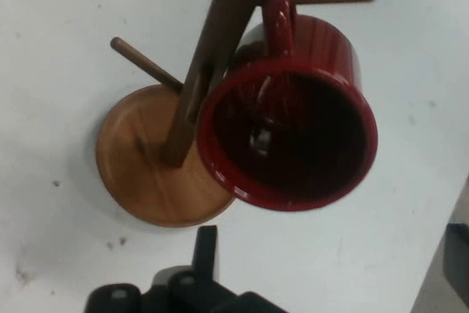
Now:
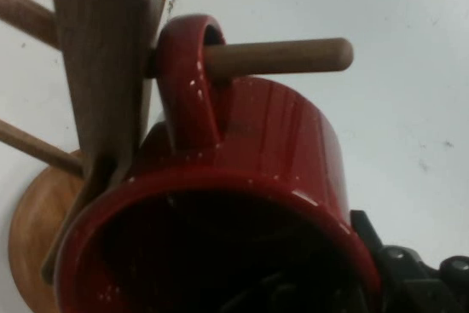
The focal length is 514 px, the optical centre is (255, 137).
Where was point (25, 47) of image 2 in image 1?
[103, 7]
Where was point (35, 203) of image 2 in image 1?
[115, 123]
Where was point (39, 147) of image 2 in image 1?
[148, 63]
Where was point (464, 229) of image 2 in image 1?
[441, 172]
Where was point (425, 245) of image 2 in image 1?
[409, 181]
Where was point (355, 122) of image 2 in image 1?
hidden
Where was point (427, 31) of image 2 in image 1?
[422, 15]
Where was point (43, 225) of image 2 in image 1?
[120, 140]
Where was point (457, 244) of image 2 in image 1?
[435, 183]
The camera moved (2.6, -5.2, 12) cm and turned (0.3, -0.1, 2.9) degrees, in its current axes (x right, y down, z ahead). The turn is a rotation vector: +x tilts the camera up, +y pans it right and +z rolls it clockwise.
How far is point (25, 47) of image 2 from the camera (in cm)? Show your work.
In image 1: (103, 7)
Lens distortion: small
With the camera's turn undone = (103, 7) rotated by (-0.3, 0.1, -2.9) degrees = (98, 18)
Disparity in x = 98 - 25 = 73 px
Pixels from centre = 98 - 255 = -157 px
Depth = (focal length × move right - pixels from centre × move ahead) / disparity = (514 × 2.6 - (-157) × 12) / 73 = (1336.4 - (-1884)) / 73 = 3220.4 / 73 = 44.1 cm
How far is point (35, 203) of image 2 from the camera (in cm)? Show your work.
In image 1: (115, 123)
Lens distortion: small
With the camera's turn undone = (115, 123) rotated by (-0.3, 0.1, -2.9) degrees = (116, 133)
Disparity in x = 116 - 35 = 81 px
Pixels from centre = 116 - 255 = -139 px
Depth = (focal length × move right - pixels from centre × move ahead) / disparity = (514 × 2.6 - (-139) × 12) / 81 = (1336.4 - (-1668)) / 81 = 3004.4 / 81 = 37.1 cm
